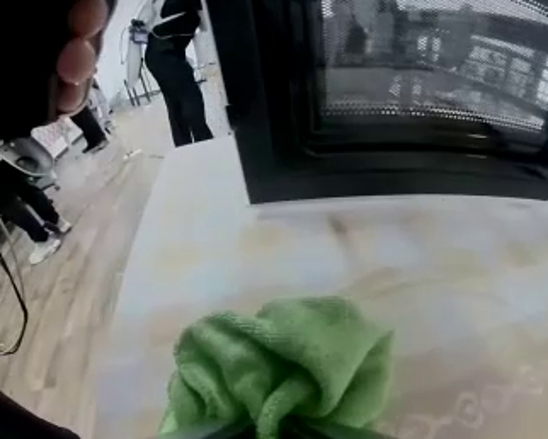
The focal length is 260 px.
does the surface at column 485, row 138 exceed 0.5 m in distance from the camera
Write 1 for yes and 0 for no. 0
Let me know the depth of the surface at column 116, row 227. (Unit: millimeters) It's about 1781 mm away.
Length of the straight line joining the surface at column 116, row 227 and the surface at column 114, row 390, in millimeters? approx 1983 mm
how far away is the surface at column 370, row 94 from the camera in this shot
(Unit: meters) 0.19 m from the camera.
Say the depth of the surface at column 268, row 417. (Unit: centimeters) About 8 cm from the camera.
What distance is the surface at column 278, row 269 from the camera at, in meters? About 0.18 m from the camera.
